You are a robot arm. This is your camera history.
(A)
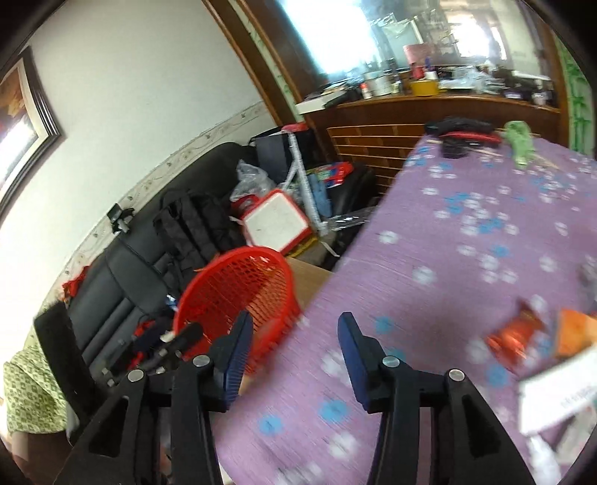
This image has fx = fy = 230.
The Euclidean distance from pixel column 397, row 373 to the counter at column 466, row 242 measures 10.4 inches.
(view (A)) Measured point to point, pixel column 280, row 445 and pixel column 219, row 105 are 63.8 inches apart.
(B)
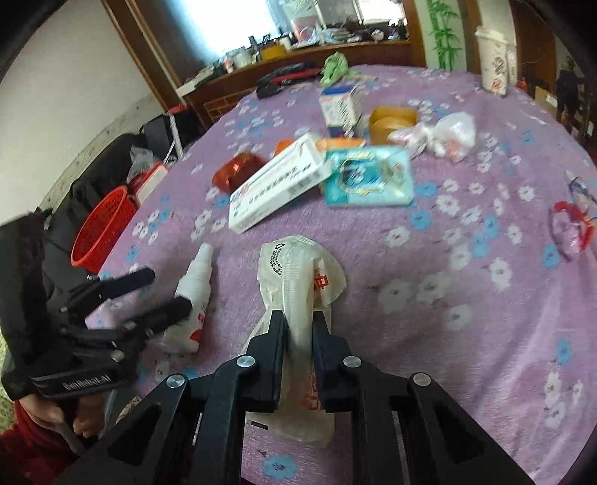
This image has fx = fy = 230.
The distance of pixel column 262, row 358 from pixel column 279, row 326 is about 0.9 inches.
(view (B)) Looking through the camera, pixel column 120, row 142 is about 37.7 inches away.
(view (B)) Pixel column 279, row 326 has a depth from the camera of 4.0 inches.
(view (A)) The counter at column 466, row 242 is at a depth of 9.5 inches.
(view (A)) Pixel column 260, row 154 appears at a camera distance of 42.1 inches.
